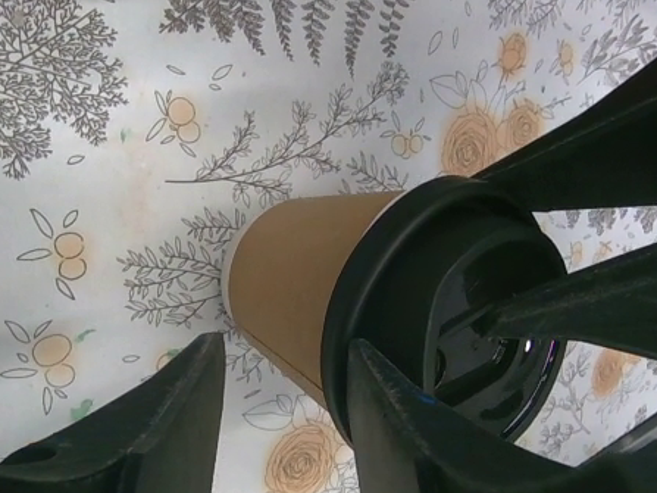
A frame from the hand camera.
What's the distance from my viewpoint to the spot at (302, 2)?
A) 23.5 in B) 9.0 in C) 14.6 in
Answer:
B
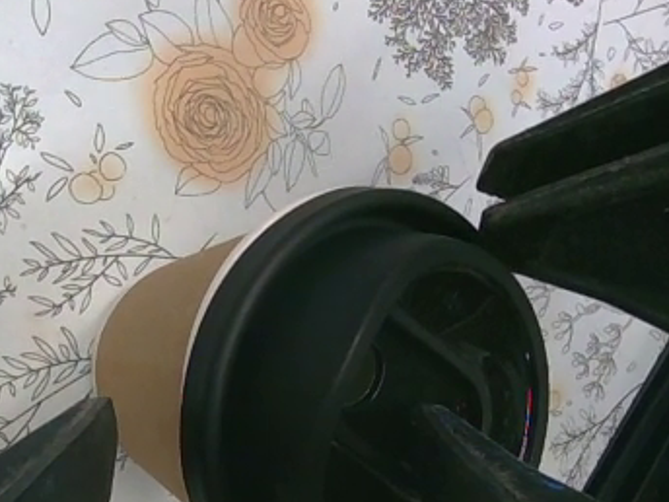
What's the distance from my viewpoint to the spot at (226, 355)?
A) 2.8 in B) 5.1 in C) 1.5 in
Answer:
B
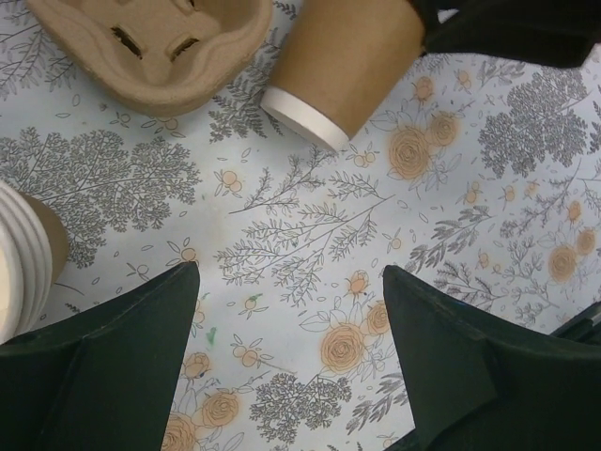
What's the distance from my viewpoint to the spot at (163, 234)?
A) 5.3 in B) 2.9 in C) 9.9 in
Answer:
C
